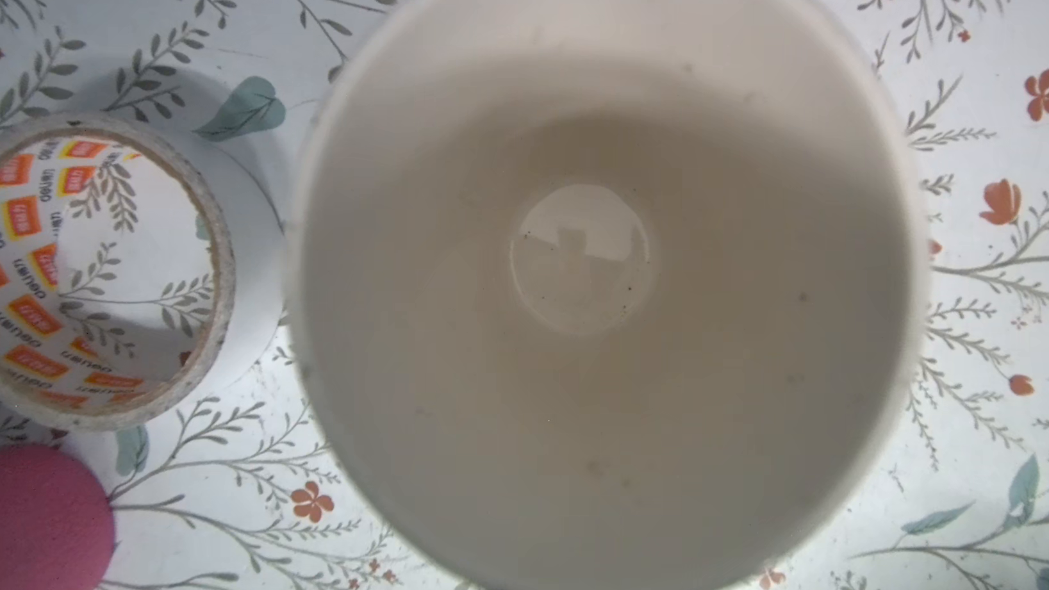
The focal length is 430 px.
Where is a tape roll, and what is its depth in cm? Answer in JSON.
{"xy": [124, 237], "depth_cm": 15.3}
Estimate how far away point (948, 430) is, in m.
0.164
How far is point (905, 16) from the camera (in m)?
0.157
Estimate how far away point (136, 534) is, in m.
0.158
